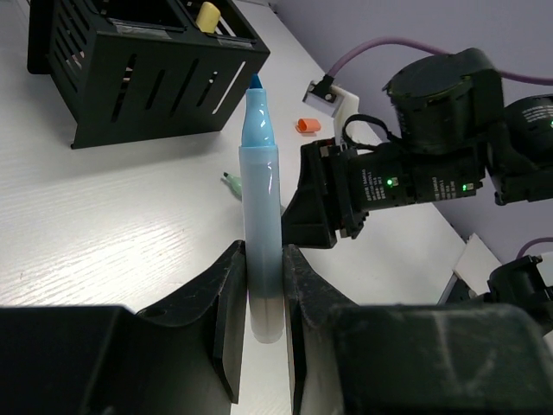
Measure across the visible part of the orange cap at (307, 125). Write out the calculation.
True span ~ 4.1 cm
Opposite edges: (296, 125), (320, 125)
Span in the image = 320 - 296 = 24 px
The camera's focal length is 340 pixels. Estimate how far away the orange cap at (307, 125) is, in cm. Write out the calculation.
Distance = focal length * true span / span in the image = 340 * 4.1 / 24 = 58.1 cm
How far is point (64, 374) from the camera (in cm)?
3.1
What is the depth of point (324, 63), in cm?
81.5
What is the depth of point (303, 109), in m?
0.610
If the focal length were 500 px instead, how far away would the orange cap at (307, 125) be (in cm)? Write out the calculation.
Distance = focal length * true span / span in the image = 500 * 4.1 / 24 = 85.4 cm
